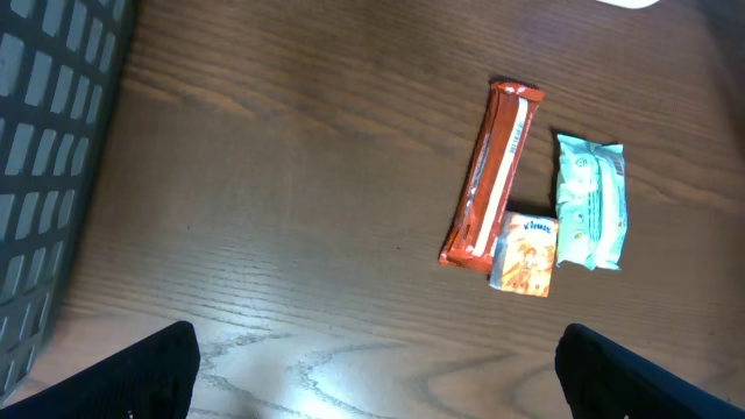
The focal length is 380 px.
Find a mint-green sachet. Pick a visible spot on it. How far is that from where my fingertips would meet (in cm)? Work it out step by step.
Where the fingertips would meet: at (371, 344), depth ≈ 9.5 cm
Mint-green sachet: at (590, 184), depth ≈ 34.2 cm
Forward = object depth - fingertip depth = 34.2 - 9.5 = 24.7 cm
Right of the fingertips ≈ 19.7 cm
Down from the fingertips ≈ -5.8 cm
Distance = sqrt(forward^2 + right^2 + down^2) = sqrt(24.7^2 + 19.7^2 + (-5.8)^2) = 32.1 cm
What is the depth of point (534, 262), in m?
0.346
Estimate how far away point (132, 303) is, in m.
0.310
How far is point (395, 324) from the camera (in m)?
0.355
